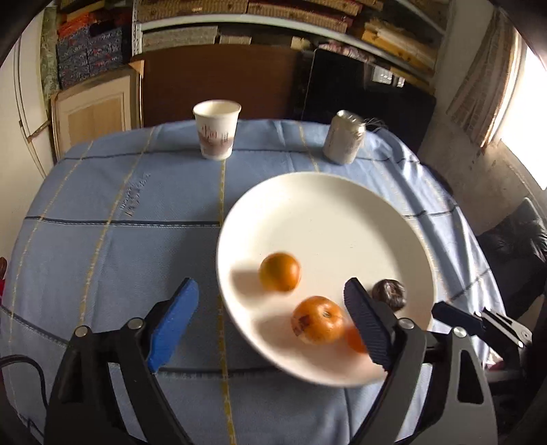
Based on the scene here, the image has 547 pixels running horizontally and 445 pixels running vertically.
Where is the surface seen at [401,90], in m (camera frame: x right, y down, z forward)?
(0.801, -0.830, 0.903)

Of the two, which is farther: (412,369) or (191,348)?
(191,348)

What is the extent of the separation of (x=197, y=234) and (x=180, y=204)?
0.056 metres

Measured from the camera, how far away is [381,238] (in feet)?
0.859

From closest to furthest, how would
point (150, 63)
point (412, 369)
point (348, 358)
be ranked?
point (412, 369) < point (348, 358) < point (150, 63)

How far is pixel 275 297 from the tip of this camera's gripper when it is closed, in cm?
7.2

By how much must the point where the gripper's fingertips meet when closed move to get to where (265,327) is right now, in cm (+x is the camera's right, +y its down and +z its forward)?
(-0.4, 4.9, 3.0)

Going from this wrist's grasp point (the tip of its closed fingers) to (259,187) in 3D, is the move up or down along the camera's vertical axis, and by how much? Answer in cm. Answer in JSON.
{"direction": "up", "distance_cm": 7.8}

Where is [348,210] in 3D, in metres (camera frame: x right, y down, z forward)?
(0.108, -0.022, 0.279)

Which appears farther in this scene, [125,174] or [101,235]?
[125,174]

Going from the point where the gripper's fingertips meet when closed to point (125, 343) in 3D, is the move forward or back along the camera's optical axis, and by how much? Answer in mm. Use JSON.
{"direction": "back", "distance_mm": 77}

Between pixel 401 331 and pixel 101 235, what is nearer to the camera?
pixel 401 331

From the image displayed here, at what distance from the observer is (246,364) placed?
0.154 m

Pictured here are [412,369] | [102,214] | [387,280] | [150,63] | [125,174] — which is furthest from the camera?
[150,63]

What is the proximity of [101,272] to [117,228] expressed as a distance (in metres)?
0.063

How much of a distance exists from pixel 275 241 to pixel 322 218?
0.075 meters

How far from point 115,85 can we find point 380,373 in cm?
133.0

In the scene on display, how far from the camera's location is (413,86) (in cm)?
87.4

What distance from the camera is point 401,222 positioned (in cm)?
25.4

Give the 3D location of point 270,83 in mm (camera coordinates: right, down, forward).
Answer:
(2, -741, 917)

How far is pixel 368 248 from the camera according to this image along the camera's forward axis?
251 millimetres

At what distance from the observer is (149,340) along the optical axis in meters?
0.060

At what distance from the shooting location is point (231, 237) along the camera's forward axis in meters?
0.197

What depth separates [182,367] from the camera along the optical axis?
0.463 ft

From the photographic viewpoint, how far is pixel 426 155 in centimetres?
120.8

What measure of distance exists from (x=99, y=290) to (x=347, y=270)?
0.919 feet

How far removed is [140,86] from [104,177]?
0.842 meters
